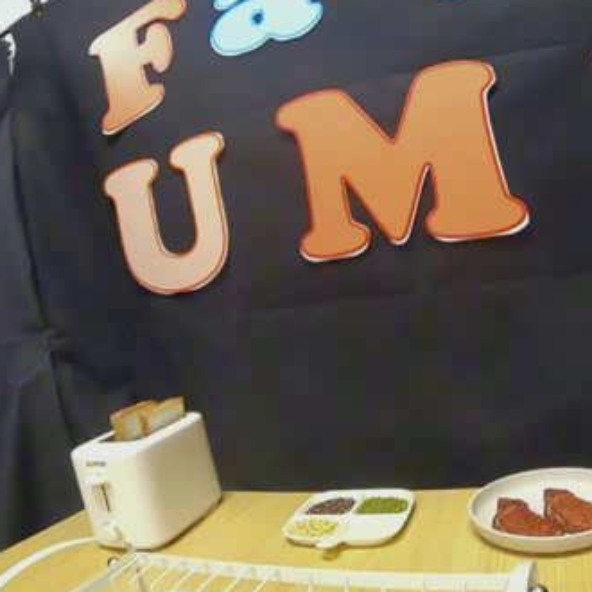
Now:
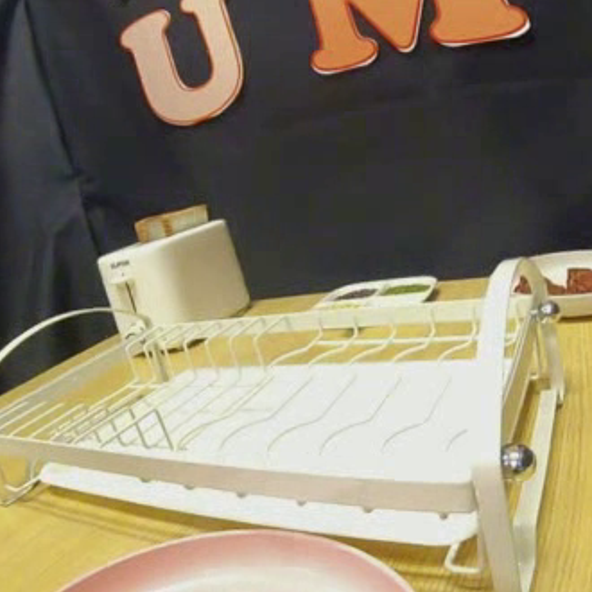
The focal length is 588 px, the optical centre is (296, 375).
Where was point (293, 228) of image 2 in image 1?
[268, 418]
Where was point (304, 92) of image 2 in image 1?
[289, 276]
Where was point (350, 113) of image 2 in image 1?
[335, 304]
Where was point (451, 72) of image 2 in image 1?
[442, 266]
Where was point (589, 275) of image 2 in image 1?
[566, 498]
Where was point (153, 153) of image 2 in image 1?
[126, 313]
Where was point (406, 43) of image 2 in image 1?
[399, 235]
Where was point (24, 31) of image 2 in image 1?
[6, 154]
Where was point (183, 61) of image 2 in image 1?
[167, 223]
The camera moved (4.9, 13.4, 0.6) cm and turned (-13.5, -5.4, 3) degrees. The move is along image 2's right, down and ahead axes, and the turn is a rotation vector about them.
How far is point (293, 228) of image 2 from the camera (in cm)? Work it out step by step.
In image 1: (268, 418)
Lens distortion: too large to triangulate
Depth: about 103.2 cm
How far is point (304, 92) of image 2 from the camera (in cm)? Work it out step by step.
In image 1: (289, 276)
Lens distortion: too large to triangulate
Depth: about 89.6 cm
